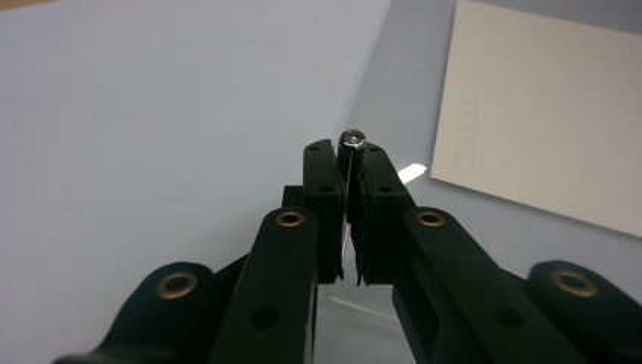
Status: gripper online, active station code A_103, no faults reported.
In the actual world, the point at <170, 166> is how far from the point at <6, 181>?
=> 6.9 cm or so.
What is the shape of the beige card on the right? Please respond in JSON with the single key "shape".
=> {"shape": "rectangle"}
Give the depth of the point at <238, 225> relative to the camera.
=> Estimated at 13.7 cm.
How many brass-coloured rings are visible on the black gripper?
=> Four rings
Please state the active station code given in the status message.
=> A_103
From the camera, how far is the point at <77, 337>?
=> Its depth is about 10.9 cm.
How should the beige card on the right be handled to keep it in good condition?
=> By its edges, without bending it
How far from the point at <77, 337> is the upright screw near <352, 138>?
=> About 11.2 cm apart.
